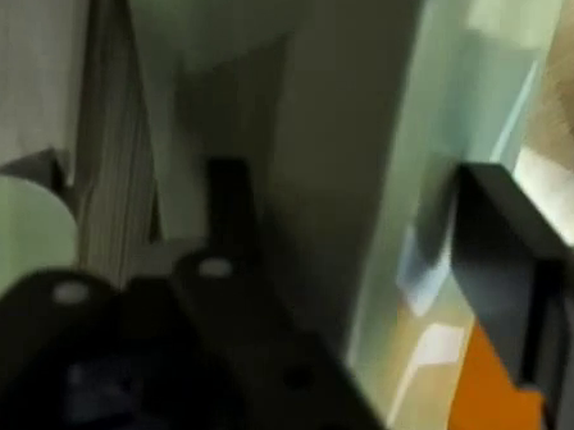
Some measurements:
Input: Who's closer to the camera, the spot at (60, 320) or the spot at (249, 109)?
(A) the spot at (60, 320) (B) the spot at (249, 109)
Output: (A) the spot at (60, 320)
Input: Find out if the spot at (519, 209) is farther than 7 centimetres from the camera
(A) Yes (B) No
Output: (A) Yes
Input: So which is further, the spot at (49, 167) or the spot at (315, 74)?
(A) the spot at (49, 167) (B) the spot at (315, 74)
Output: (A) the spot at (49, 167)
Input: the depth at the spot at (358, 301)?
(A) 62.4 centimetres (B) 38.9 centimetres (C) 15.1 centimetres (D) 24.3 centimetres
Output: (C) 15.1 centimetres
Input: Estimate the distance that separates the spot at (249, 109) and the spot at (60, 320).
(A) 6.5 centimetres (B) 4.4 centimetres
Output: (A) 6.5 centimetres
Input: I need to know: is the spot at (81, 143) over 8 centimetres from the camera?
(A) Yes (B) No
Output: (A) Yes
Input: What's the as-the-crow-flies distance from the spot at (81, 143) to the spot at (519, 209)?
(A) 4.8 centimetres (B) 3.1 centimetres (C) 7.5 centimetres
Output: (C) 7.5 centimetres
